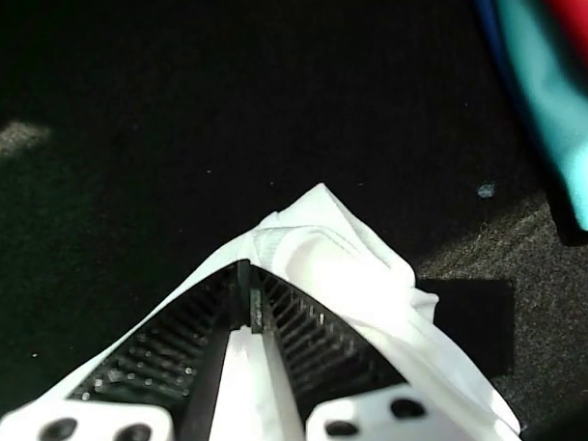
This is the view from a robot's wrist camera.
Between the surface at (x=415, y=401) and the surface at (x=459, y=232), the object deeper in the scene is the surface at (x=459, y=232).
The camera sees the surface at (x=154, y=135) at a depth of 14.0 cm.
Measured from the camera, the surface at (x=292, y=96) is 14.3 cm away.
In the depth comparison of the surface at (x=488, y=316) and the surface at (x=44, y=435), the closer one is the surface at (x=44, y=435).
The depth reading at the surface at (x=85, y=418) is 7.2 cm.
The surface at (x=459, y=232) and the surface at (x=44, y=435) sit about 12.8 cm from each other.
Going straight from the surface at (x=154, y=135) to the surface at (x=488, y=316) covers 12.7 cm.
